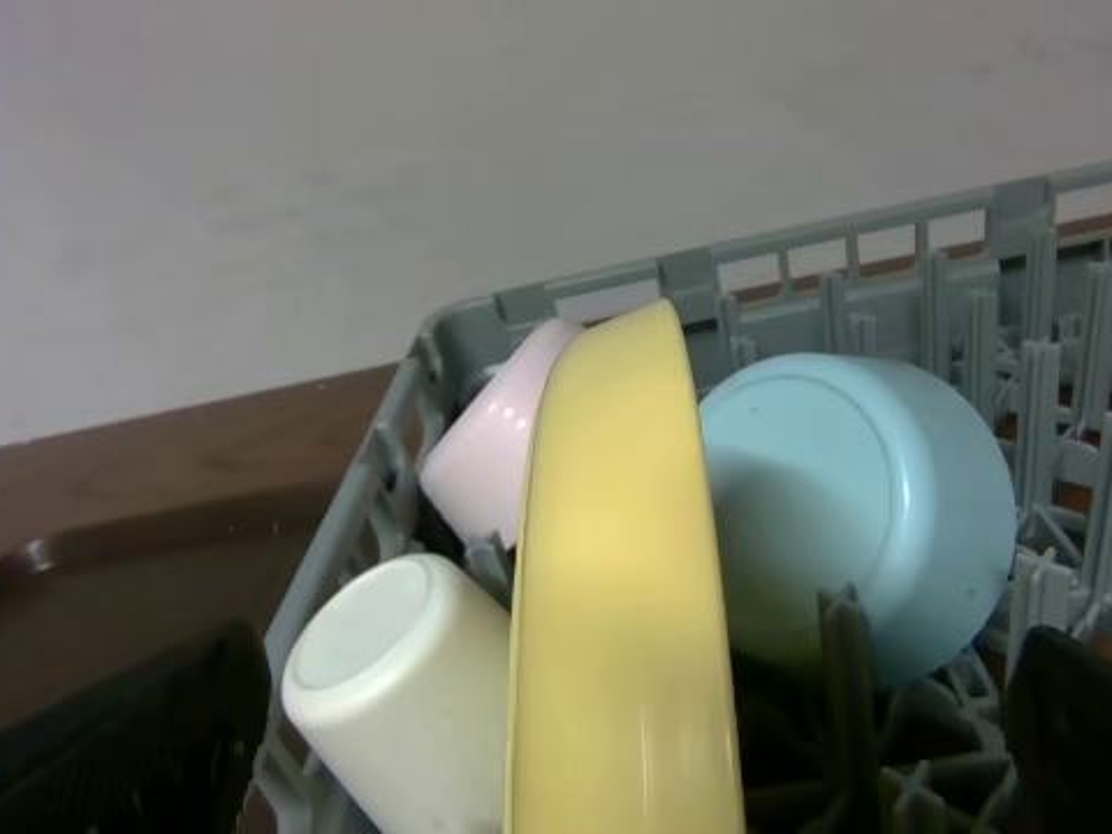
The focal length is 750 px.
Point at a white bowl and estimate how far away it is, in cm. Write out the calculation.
Pixel: (480, 455)
Endpoints: (459, 536), (518, 346)
Size in the image = sqrt((518 - 459)**2 + (536 - 346)**2) = 199 px
Actual size ~ 8.7 cm
Distance = focal length * actual size / size in the image = 750 * 8.7 / 199 = 32.8 cm
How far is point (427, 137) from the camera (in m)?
0.56
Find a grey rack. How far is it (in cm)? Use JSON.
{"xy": [1045, 300], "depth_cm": 40.5}
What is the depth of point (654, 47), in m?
0.53
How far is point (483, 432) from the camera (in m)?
0.31
